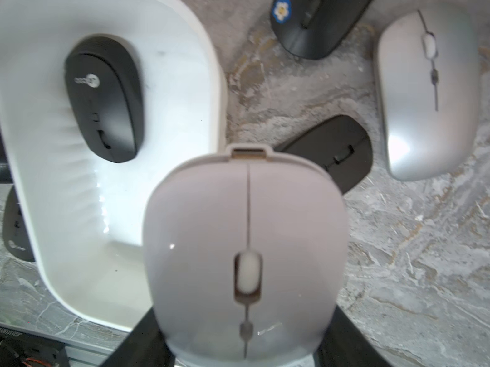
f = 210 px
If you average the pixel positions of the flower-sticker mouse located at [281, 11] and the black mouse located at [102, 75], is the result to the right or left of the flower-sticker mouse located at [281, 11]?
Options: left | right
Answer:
left
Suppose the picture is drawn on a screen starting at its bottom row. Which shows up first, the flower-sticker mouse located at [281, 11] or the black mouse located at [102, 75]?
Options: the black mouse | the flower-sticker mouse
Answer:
the black mouse
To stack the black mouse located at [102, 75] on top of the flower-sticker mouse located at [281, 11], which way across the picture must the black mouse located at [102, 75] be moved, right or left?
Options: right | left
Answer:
right
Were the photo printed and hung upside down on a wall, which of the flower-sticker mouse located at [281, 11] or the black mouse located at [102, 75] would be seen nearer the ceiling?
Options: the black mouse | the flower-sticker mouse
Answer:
the black mouse
